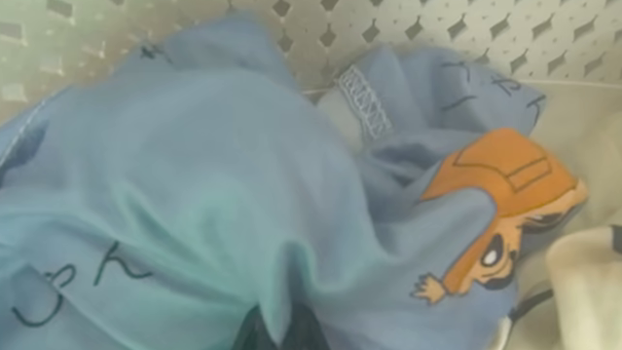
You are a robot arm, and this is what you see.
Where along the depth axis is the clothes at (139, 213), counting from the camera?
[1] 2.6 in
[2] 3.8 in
2
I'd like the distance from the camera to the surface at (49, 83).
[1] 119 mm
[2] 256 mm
1
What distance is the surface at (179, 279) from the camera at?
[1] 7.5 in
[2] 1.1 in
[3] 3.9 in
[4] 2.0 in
3
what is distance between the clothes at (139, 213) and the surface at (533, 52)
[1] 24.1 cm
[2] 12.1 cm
2
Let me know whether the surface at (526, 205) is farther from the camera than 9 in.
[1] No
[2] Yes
1
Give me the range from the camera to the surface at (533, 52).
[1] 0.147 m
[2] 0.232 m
1
